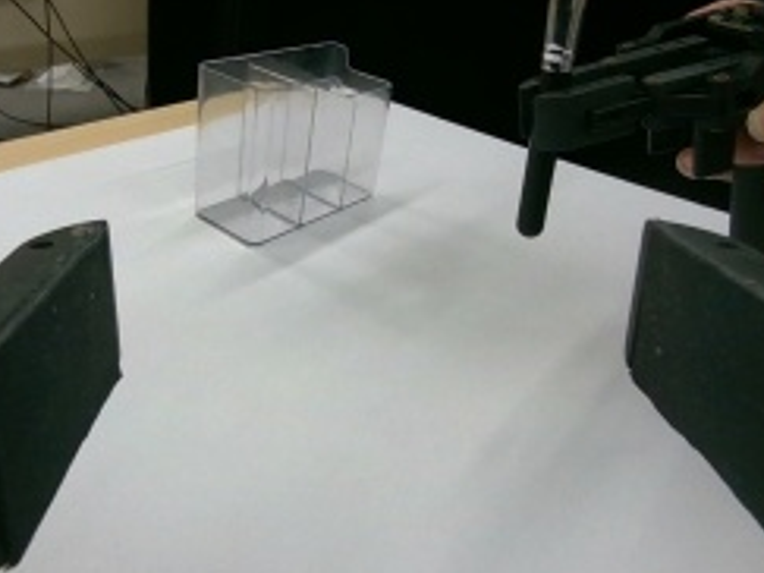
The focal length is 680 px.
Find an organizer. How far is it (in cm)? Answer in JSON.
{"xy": [290, 143], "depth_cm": 41.1}
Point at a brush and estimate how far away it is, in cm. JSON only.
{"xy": [567, 7], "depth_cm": 25.8}
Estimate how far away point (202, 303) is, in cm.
37.2
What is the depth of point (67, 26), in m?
1.754
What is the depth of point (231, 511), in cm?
25.6
